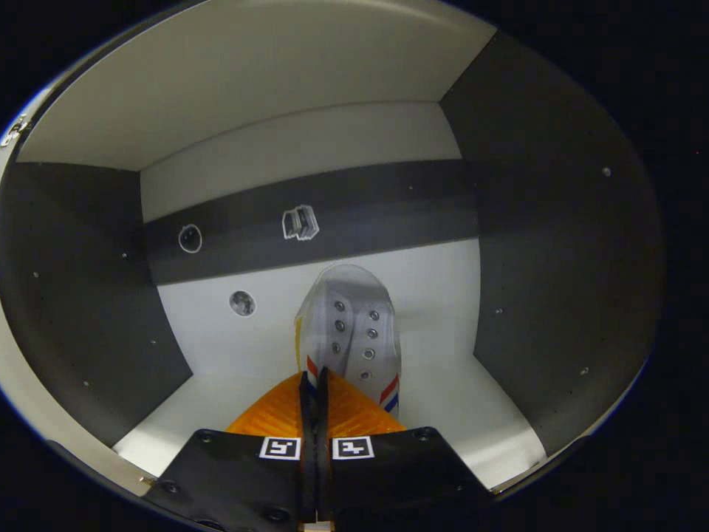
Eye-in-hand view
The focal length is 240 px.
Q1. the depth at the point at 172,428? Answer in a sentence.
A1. The distance from the camera to the point at 172,428 is 16.0 cm.

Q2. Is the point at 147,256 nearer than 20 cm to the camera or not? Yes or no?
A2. No

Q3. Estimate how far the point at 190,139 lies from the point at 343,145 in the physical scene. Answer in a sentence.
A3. The straight-line distance between the point at 343,145 and the point at 190,139 is 21.0 cm.

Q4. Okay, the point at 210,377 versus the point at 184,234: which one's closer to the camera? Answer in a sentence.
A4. Out of the point at 210,377 and the point at 184,234, closest to the camera is the point at 184,234.

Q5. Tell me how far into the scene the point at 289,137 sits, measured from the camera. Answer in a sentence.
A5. Seen from the camera, the point at 289,137 lies at a depth of 24.3 cm.

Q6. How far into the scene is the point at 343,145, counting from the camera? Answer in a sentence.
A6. The point at 343,145 lies at roughly 24.9 cm from the camera.

